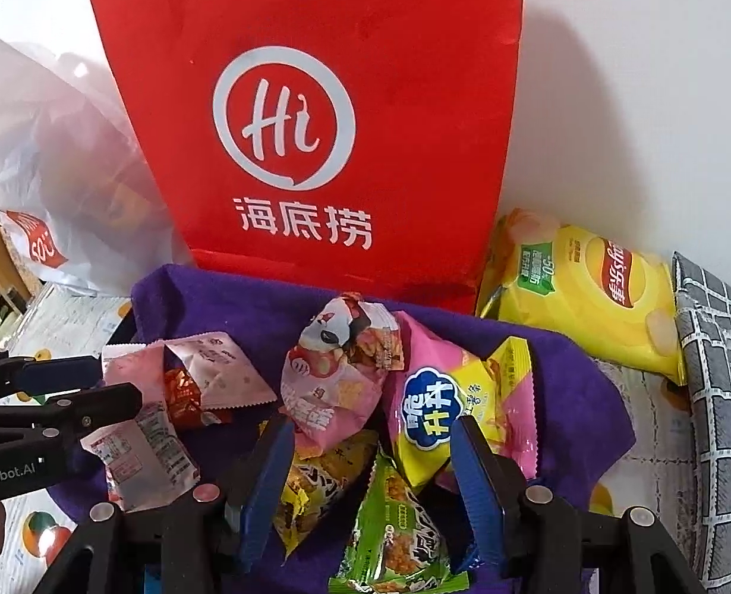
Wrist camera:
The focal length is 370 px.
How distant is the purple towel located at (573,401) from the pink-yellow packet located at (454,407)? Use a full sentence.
Going straight from the pink-yellow packet located at (454,407) to the purple towel located at (573,401) covers 9.0 cm.

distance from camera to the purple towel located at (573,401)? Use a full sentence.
Relative to the camera, the purple towel located at (573,401) sits at a depth of 18.8 cm.

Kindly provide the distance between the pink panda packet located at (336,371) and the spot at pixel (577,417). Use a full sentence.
The Euclidean distance from the pink panda packet located at (336,371) to the spot at pixel (577,417) measures 14.5 cm.

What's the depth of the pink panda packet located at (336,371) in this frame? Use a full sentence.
From the lens, the pink panda packet located at (336,371) is about 17.3 cm away.

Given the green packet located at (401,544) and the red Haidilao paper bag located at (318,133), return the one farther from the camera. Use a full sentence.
Out of the green packet located at (401,544) and the red Haidilao paper bag located at (318,133), the one further from the camera is the red Haidilao paper bag.

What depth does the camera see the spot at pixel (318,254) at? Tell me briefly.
The depth of the spot at pixel (318,254) is 23.2 cm.

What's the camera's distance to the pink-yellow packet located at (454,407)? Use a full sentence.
Looking through the camera, the pink-yellow packet located at (454,407) is about 15.9 cm away.

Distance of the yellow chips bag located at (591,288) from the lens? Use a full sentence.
The camera depth at the yellow chips bag located at (591,288) is 22.8 cm.

